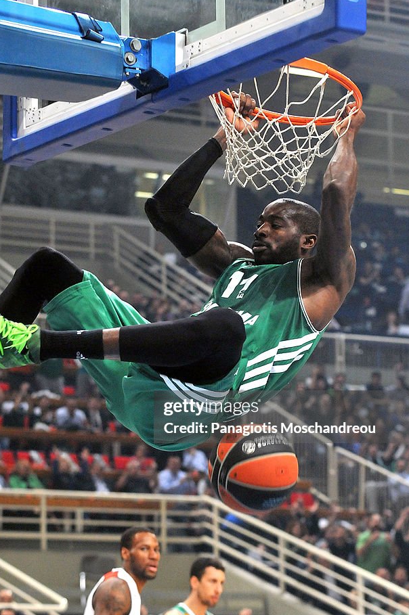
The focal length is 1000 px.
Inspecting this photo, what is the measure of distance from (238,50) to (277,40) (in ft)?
0.64

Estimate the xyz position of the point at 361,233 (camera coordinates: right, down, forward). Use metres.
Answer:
(2.31, -1.09, 14.69)

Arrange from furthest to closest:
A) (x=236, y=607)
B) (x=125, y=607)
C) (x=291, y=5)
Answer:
(x=236, y=607) → (x=125, y=607) → (x=291, y=5)

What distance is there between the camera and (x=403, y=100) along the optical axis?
15.0m

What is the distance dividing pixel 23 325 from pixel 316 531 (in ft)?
25.8

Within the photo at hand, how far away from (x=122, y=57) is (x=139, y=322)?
1117 millimetres

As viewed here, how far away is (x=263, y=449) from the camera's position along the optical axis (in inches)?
182

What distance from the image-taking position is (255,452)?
15.1 ft

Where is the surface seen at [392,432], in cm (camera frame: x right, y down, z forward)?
(223, 148, 1181)

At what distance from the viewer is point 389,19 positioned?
1402cm

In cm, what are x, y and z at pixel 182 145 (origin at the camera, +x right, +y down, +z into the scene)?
(-32, -232, 1427)

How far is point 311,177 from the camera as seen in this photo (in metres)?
14.4

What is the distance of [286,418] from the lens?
11.8 m

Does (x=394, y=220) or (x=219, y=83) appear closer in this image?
(x=219, y=83)

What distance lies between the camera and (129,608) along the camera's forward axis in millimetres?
5115

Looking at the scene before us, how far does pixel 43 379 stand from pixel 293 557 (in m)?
3.64

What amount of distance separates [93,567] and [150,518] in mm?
1549

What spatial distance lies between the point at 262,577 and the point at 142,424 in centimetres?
749

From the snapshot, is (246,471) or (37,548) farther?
(37,548)

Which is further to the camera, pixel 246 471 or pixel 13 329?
pixel 246 471

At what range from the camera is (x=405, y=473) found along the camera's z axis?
1128 cm

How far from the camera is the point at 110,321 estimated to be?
4004mm

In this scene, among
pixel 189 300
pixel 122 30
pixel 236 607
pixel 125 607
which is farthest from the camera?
pixel 189 300
